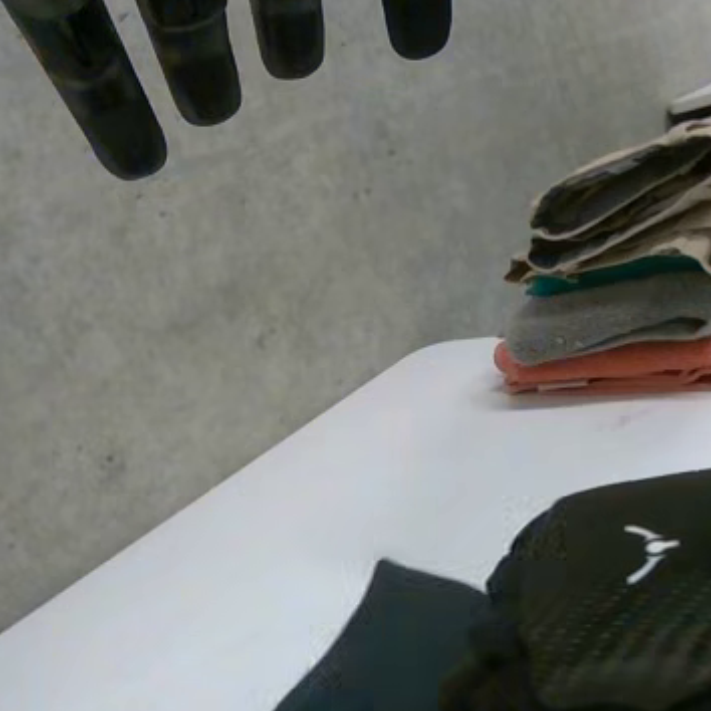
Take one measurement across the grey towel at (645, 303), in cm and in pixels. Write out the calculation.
Actual span ≈ 4.8 cm
Edge pixels: (641, 280), (653, 341)
Apparent span = sqrt((653 - 641)^2 + (341 - 280)^2) = 62 px
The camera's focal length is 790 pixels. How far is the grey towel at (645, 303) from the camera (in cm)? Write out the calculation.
Distance from the camera = focal length * actual span / apparent span = 790 * 4.8 / 62 = 61.2 cm
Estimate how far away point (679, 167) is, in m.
0.548
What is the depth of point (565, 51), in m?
1.387
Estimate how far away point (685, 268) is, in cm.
58.0
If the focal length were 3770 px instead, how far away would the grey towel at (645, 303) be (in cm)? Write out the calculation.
Distance from the camera = focal length * actual span / apparent span = 3770 * 4.8 / 62 = 291.9 cm
